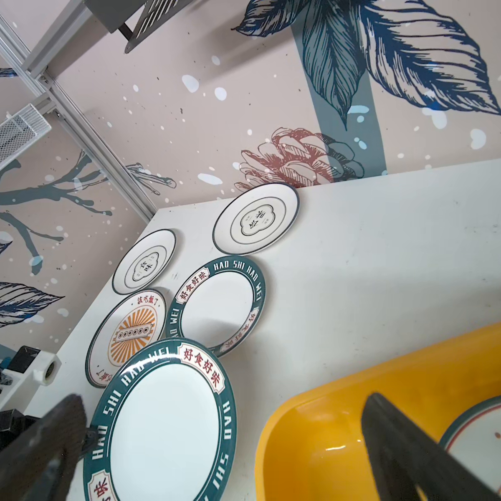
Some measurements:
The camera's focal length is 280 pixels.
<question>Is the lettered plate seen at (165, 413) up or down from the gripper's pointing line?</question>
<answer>down</answer>
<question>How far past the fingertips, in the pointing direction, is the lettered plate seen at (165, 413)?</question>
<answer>14.1 centimeters</answer>
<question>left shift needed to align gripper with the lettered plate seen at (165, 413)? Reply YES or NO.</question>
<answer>YES</answer>
